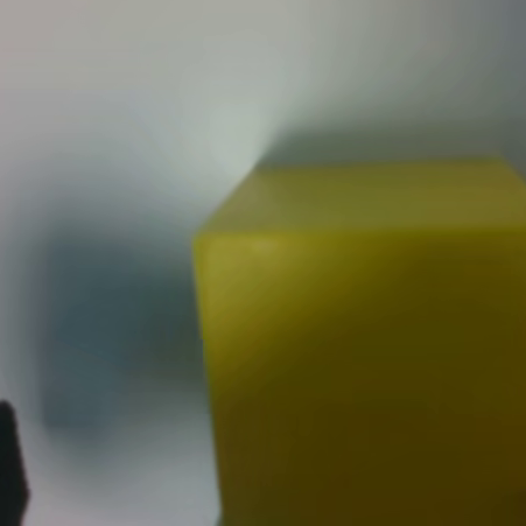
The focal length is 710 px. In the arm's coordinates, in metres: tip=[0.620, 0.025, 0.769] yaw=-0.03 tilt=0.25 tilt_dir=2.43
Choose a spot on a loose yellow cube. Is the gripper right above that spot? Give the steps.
Loose yellow cube: at (383, 339)
Spot straight below the gripper: (294, 424)
Gap right in the image ≈ 0.014 m
Gap up in the image ≈ 0.024 m
Image right, in the arm's axes = (cos(yaw), sin(yaw)) = (cos(-0.03), sin(-0.03)) = (1.000, -0.030)
Image up, in the arm's axes = (-sin(yaw), cos(yaw)) = (0.030, 1.000)
Move = gap right * image right + gap up * image up = 0.014 * (1.000, -0.030) + 0.024 * (0.030, 1.000) = (0.015, 0.024) m
Goal = tip + move = (0.620, 0.025) + (0.015, 0.024) = (0.635, 0.049) m
Length of the move = sqrt(0.015^2 + 0.024^2) = 0.028 m
Lined up (within 0.02 m)? 0.028 >= 0.02, so no
